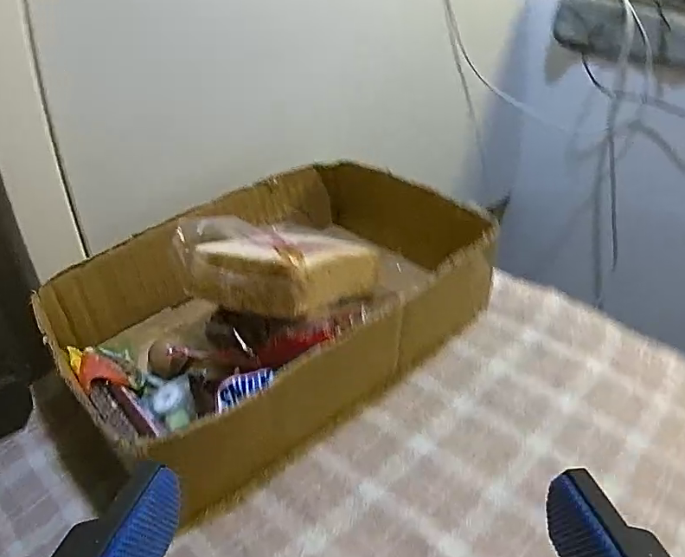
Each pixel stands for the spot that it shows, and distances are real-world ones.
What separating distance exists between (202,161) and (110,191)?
0.254 feet

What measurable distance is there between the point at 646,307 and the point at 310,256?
2.027ft

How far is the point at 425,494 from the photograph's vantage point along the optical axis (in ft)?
0.780

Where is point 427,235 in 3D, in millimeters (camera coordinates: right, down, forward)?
(61, -32, 381)

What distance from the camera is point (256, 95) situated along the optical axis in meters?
0.398

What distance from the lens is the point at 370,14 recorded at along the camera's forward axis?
44.8cm

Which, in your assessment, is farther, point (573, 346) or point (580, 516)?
point (573, 346)

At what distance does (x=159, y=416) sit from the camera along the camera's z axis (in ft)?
0.898

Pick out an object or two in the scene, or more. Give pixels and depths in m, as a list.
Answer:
- checked tablecloth (527, 517): 0.222 m

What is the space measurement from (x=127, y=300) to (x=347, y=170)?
195 millimetres

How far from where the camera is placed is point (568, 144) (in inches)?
27.36

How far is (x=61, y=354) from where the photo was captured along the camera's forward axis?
0.266 meters

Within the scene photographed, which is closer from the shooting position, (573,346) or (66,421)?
(66,421)

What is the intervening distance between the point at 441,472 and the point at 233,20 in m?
0.330

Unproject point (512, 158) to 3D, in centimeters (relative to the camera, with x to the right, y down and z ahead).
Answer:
(25.2, -18.4, 75.9)

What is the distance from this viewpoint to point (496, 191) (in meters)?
0.761

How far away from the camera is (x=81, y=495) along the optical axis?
0.780ft

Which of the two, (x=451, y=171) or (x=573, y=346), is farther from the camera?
(x=451, y=171)
